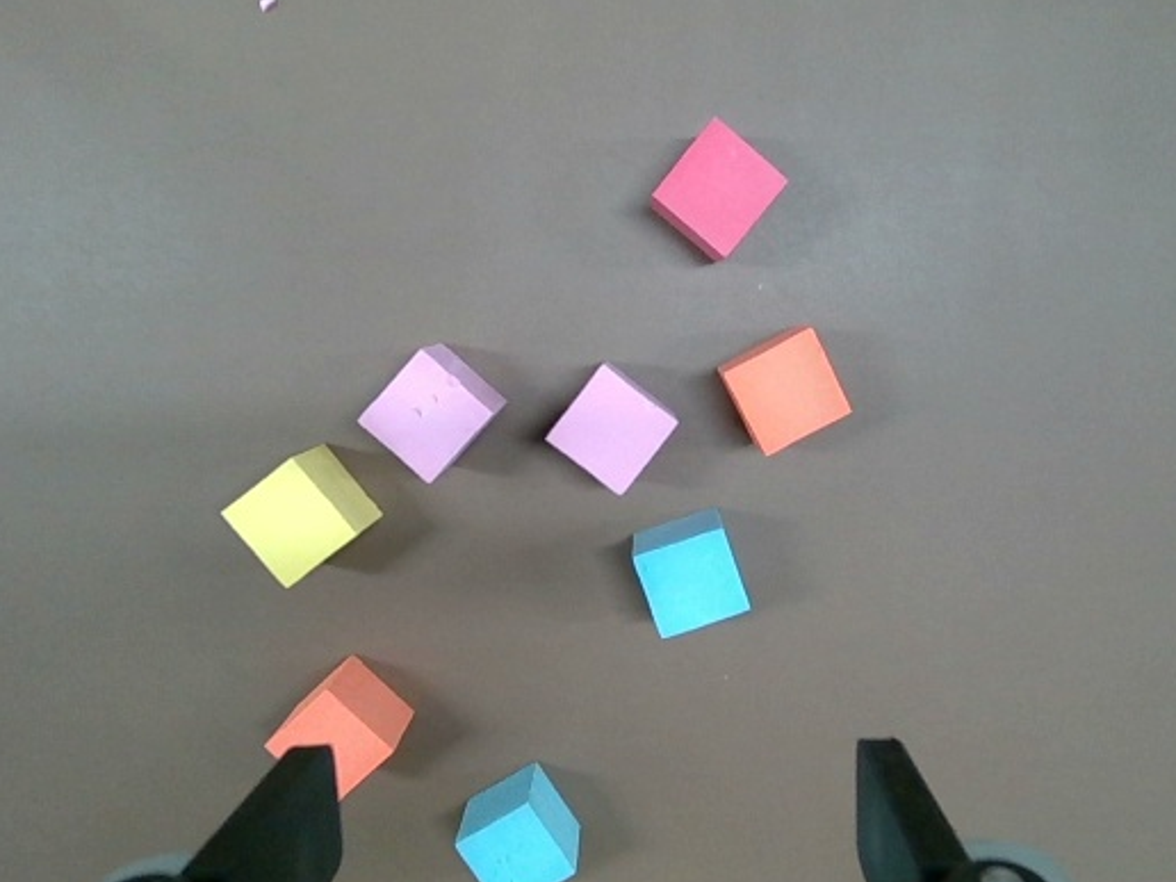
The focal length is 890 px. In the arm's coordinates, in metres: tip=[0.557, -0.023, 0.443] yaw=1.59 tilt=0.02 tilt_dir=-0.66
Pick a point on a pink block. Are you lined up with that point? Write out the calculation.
Pink block: at (721, 188)
Where the gripper would land: (640, 448)
Offset right in the picture ≈ 0.051 m
Offset up in the picture ≈ 0.157 m
Picture right, in the arm's axes = (cos(yaw), sin(yaw)) = (cos(1.59), sin(1.59)) = (-0.019, 1.000)
Picture up, in the arm's axes = (-sin(yaw), cos(yaw)) = (-1.000, -0.019)
Move = offset right × picture right + offset up × picture up = 0.051 × (-0.019, 1.000) + 0.157 × (-1.000, -0.019) = (-0.158, 0.048) m
Goal = tip + move = (0.557, -0.023) + (-0.158, 0.048) = (0.399, 0.025) m
Distance to move = √((-0.158)² + 0.048²) = 0.165 m
Lined up (within 0.02 m)? 0.165 ≥ 0.02, so no
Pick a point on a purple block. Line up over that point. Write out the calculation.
Purple block: at (614, 427)
Where the gripper would land: (640, 448)
Offset right in the picture ≈ -0.016 m
Offset up in the picture ≈ 0.013 m
Picture right, in the arm's axes = (cos(yaw), sin(yaw)) = (cos(1.59), sin(1.59)) = (-0.019, 1.000)
Picture up, in the arm's axes = (-sin(yaw), cos(yaw)) = (-1.000, -0.019)
Move = offset right × picture right + offset up × picture up = -0.016 × (-0.019, 1.000) + 0.013 × (-1.000, -0.019) = (-0.013, -0.016) m
Goal = tip + move = (0.557, -0.023) + (-0.013, -0.016) = (0.544, -0.039) m
Distance to move = √((-0.013)² + (-0.016)²) = 0.021 m
Lined up to begin with (within 0.02 m)? 0.021 ≥ 0.02, so no
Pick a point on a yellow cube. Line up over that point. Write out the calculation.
Yellow cube: at (304, 509)
Where the gripper would land: (640, 448)
Offset right in the picture ≈ -0.211 m
Offset up in the picture ≈ -0.036 m
Picture right, in the arm's axes = (cos(yaw), sin(yaw)) = (cos(1.59), sin(1.59)) = (-0.019, 1.000)
Picture up, in the arm's axes = (-sin(yaw), cos(yaw)) = (-1.000, -0.019)
Move = offset right × picture right + offset up × picture up = -0.211 × (-0.019, 1.000) + (-0.036) × (-1.000, -0.019) = (0.040, -0.210) m
Goal = tip + move = (0.557, -0.023) + (0.040, -0.210) = (0.597, -0.233) m
Distance to move = √(0.040² + (-0.210)²) = 0.214 m
Lined up to begin with (within 0.02 m)? 0.214 ≥ 0.02, so no
